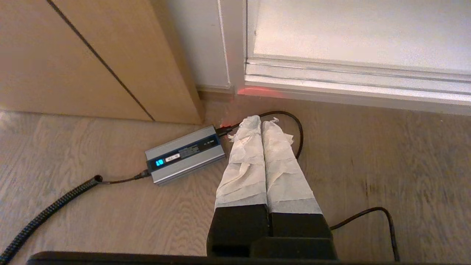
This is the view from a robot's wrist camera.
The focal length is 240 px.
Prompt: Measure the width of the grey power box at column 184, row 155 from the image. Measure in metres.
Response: 0.106 metres.

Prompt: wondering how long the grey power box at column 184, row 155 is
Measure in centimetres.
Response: 22.3 centimetres.

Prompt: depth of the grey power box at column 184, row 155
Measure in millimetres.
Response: 705 millimetres.

